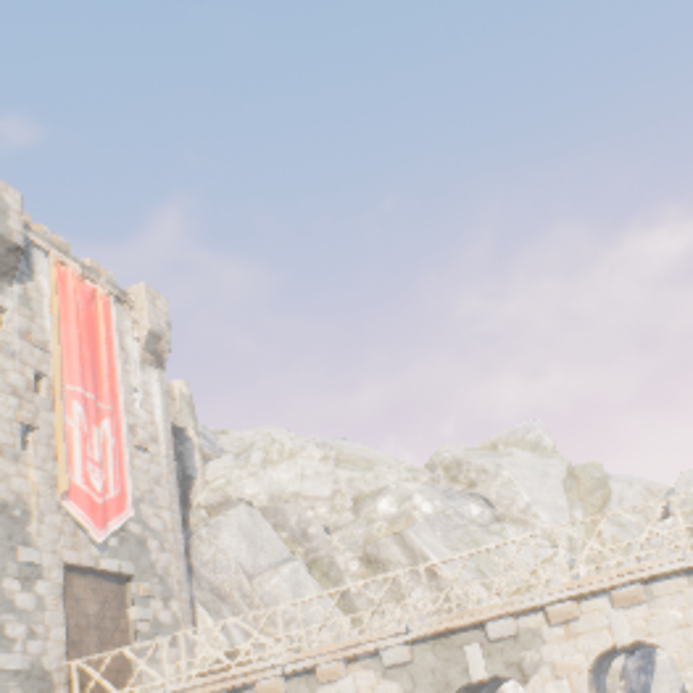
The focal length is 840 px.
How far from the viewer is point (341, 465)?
1655 inches

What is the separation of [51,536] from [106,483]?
10.2 feet

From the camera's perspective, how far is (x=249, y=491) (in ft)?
122

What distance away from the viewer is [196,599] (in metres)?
29.5

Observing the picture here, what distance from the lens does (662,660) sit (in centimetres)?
2972

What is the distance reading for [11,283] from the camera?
81.7 ft

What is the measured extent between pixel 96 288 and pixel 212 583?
1140 cm

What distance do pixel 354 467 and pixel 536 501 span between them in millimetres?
9262

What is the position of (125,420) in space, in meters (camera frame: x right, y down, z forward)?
(-6.98, 2.51, 27.74)

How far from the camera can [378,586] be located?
115 ft

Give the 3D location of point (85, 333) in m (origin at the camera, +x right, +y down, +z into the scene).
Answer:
(-7.98, -0.26, 27.16)

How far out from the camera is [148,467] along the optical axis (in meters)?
28.2

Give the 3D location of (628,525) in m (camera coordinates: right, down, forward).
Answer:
(13.65, 8.76, 39.03)

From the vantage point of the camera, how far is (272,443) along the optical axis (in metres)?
40.8

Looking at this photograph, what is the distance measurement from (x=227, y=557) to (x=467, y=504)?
11693mm

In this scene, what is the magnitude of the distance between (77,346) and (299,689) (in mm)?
12867

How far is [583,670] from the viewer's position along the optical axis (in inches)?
644
